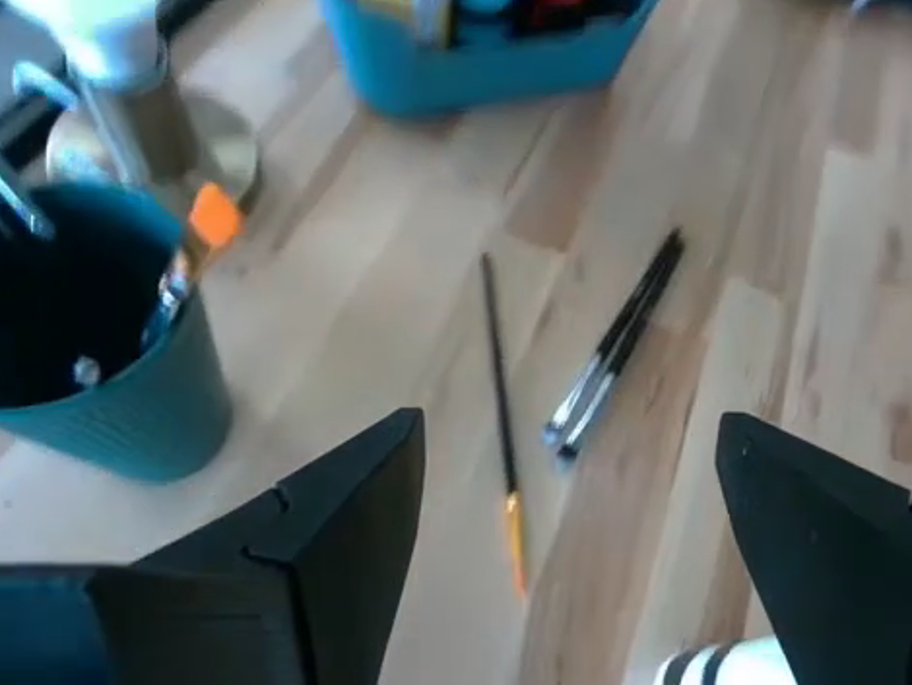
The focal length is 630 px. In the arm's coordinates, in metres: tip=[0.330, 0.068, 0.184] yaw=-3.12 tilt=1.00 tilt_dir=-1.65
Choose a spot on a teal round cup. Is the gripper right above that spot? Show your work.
Teal round cup: at (0, 315)
Spot straight below the gripper: (477, 648)
Gap right in the picture ≈ -0.168 m
Gap up in the picture ≈ 0.078 m
Picture right, in the arm's axes = (cos(yaw), sin(yaw)) = (cos(-3.12), sin(-3.12)) = (-1.000, -0.022)
Picture up, in the arm's axes = (-sin(yaw), cos(yaw)) = (0.022, -1.000)
Move = gap right × picture right + gap up × picture up = -0.168 × (-1.000, -0.022) + 0.078 × (0.022, -1.000) = (0.170, -0.074) m
Target = tip + move = (0.330, 0.068) + (0.170, -0.074) = (0.500, -0.006) m
Length of the move = √(0.170² + (-0.074)²) = 0.185 m
Lined up (within 0.02 m)? 0.185 ≥ 0.02, so no
